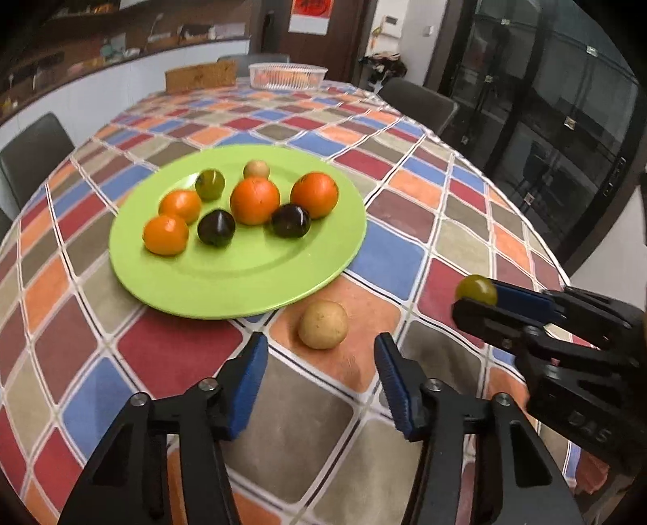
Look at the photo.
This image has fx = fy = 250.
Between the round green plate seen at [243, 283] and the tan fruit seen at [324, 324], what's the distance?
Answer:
Straight line: 2.2 in.
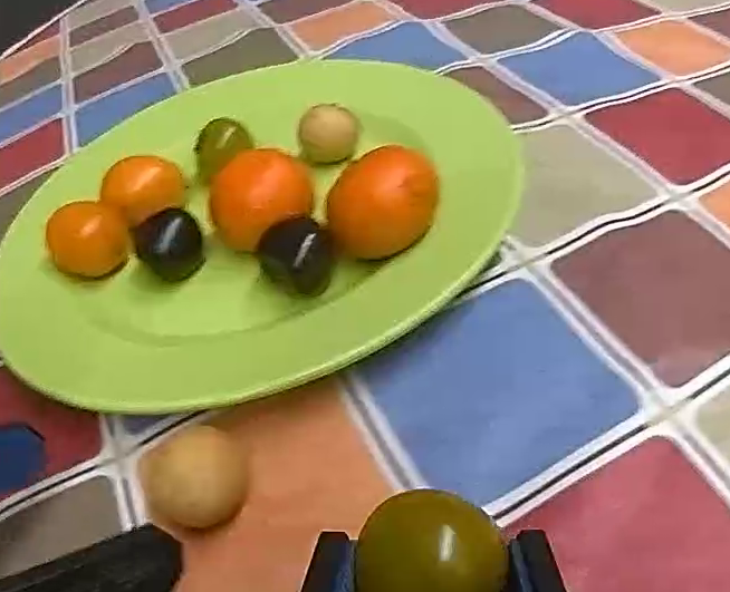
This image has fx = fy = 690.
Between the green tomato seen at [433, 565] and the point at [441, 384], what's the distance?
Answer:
Straight line: 3.9 in.
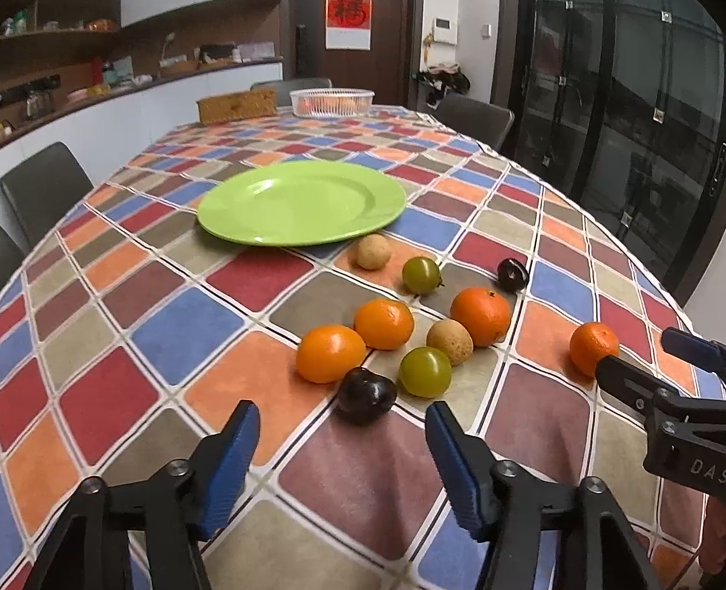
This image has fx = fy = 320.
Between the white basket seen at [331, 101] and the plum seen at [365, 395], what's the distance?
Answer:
Straight line: 35.1 in.
